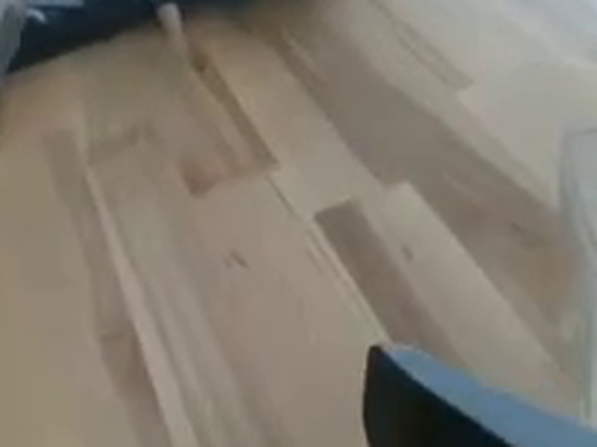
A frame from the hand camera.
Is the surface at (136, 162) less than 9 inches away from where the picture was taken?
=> nope
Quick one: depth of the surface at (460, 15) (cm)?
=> About 51.5 centimetres.
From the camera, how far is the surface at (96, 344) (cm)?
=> Somewhere near 37.3 centimetres.
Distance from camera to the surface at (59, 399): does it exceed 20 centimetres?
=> yep
